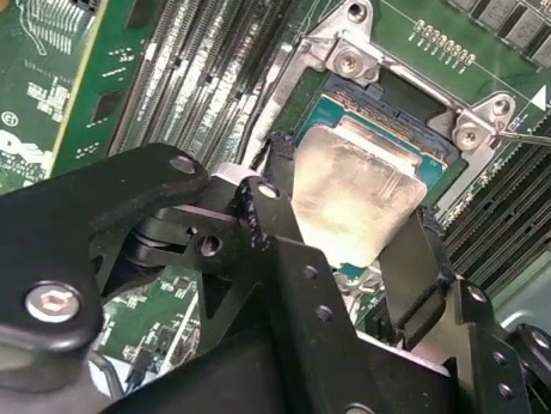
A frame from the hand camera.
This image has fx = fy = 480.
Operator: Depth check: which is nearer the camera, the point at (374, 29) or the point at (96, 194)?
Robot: The point at (96, 194).
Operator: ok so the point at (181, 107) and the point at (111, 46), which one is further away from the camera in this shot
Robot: The point at (181, 107).
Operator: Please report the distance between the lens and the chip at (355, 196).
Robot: Approx. 14 centimetres.
